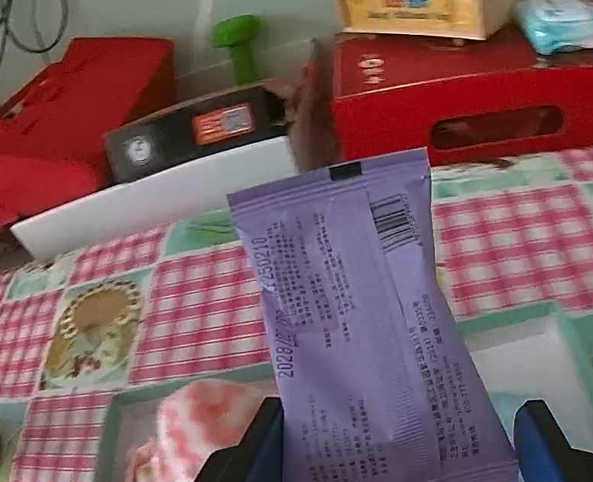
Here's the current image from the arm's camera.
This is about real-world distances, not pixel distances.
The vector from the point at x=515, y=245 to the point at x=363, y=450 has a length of 0.250 m.
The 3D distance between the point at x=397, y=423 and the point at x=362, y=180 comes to 0.068 m.
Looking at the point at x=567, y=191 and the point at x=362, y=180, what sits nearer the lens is the point at x=362, y=180.
